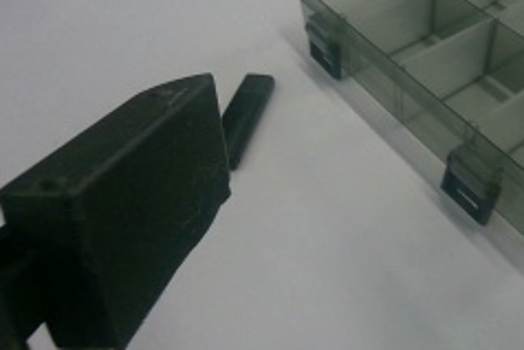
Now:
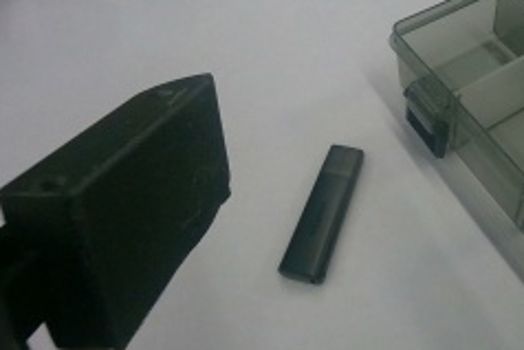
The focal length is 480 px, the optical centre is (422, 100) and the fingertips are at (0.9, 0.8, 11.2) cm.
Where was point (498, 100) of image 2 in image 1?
[383, 31]
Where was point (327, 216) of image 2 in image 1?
[240, 121]
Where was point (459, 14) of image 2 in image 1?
out of view
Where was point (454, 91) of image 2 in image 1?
[341, 14]
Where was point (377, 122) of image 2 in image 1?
[287, 61]
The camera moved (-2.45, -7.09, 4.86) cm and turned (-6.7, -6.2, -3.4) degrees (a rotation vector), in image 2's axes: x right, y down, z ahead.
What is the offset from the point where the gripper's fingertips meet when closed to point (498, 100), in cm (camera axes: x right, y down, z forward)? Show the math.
Match in image 1: (383, 31)
Lens distortion: small
Corrected for the turn = (383, 31) rotated by (6.7, 6.2, 3.4) degrees = (441, -28)
Disparity in y = -28 - 100 = -128 px
Pixels from centre = -28 - 100 = -128 px
Depth = (focal length * move down - pixels from centre * move ahead) / disparity = (480 * (-7.09) - (-128) * 4.86) / (-128) = (-3403.2 - (-622.08)) / (-128) = -2781.12 / (-128) = 21.7 cm
Right of the camera = (x - centre x) * depth / focal length = (498 - 422) * 21.7 / 480 = 3.4 cm
Down from the camera = (y - centre y) * depth / focal length = (100 - 100) * 21.7 / 480 = 0.0 cm
From the fingertips = (right, down, depth) - fingertips = (3.4, 0.0, 21.7) - (0.9, 0.8, 11.2) = (2.5, -0.8, 10.5) cm
If I closed now, would that point be between the fingertips? no
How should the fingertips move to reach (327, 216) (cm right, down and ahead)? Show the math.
Match in image 1: (240, 121)
Lens distortion: small
Corrected for the turn = (240, 121) rotated by (6.7, 6.2, 3.4) degrees = (298, 56)
Disparity in y = 56 - 216 = -160 px
Pixels from centre = 56 - 100 = -44 px
Depth = (focal length * move down - pixels from centre * move ahead) / disparity = (480 * (-7.09) - (-44) * 4.86) / (-160) = (-3403.2 - (-213.84)) / (-160) = -3189.36 / (-160) = 19.9 cm
Right of the camera = (x - centre x) * depth / focal length = (327 - 422) * 19.9 / 480 = -3.9 cm
Down from the camera = (y - centre y) * depth / focal length = (216 - 100) * 19.9 / 480 = 4.8 cm
From the fingertips = (right, down, depth) - fingertips = (-3.9, 4.8, 19.9) - (0.9, 0.8, 11.2) = (-4.8, 4.0, 8.7) cm
If I closed now, would that point be between the fingertips? no
